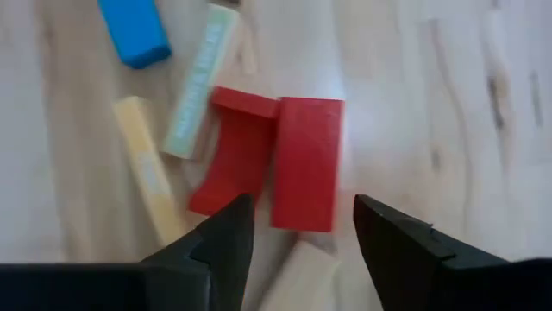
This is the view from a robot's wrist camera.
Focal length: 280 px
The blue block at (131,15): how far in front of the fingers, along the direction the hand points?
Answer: 7cm.
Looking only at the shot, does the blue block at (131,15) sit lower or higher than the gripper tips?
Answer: Higher.
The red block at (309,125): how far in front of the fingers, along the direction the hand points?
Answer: 3cm.
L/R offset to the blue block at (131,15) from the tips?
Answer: 9cm left.
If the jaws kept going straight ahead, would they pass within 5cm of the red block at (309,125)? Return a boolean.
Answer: True
